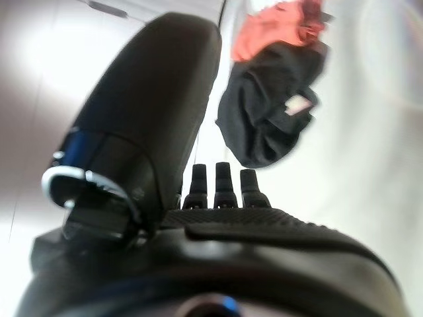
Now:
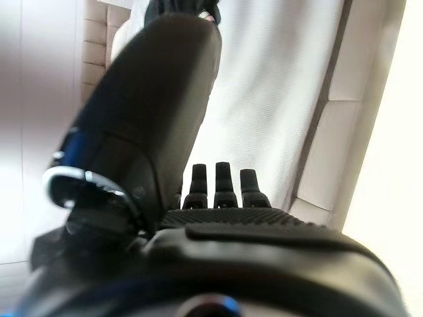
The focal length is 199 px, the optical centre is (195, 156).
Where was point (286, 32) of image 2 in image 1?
[404, 115]
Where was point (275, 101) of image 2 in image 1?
[406, 199]
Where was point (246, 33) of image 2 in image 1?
[349, 118]
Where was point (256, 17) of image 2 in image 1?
[360, 101]
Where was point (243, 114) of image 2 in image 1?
[361, 215]
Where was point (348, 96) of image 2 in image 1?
out of view
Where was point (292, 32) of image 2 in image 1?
[412, 114]
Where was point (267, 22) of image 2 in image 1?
[376, 105]
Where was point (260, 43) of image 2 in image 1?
[371, 128]
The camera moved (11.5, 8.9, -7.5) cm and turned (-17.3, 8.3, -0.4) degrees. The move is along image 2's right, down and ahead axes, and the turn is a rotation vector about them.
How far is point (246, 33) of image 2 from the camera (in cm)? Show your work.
Match in image 1: (349, 118)
Lens distortion: small
Without the rotation = (349, 118) rotated by (17.3, -8.3, 0.4) degrees = (321, 58)
Parallax in x = 321 - 246 = 75 px
Pixels from centre = 321 - 195 = 126 px
Depth = (focal length * move right - pixels from centre * move ahead) / parallax = (199 * 11.5 - 126 * (-7.5)) / 75 = (2288.5 - (-945)) / 75 = 3233.5 / 75 = 43.1 cm
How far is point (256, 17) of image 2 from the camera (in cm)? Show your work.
Match in image 1: (360, 101)
Lens distortion: small
Without the rotation = (360, 101) rotated by (17.3, -8.3, 0.4) degrees = (334, 40)
Parallax in x = 334 - 256 = 78 px
Pixels from centre = 334 - 195 = 139 px
Depth = (focal length * move right - pixels from centre * move ahead) / parallax = (199 * 11.5 - 139 * (-7.5)) / 78 = (2288.5 - (-1042.5)) / 78 = 3331 / 78 = 42.7 cm
